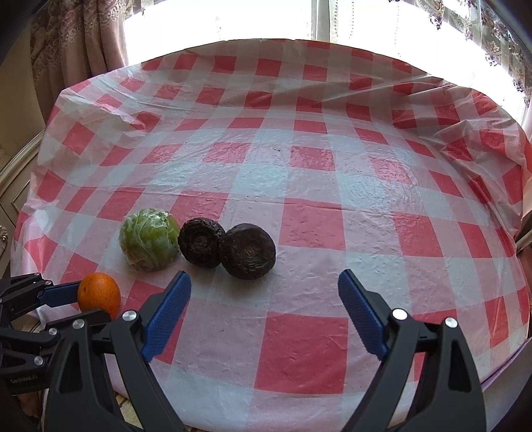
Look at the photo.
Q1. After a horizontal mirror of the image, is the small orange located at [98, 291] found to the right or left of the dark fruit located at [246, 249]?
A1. right

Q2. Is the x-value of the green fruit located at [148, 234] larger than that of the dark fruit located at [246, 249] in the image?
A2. no

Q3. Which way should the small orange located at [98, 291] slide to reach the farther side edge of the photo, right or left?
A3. right

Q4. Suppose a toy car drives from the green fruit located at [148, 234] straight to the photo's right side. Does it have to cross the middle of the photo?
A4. yes

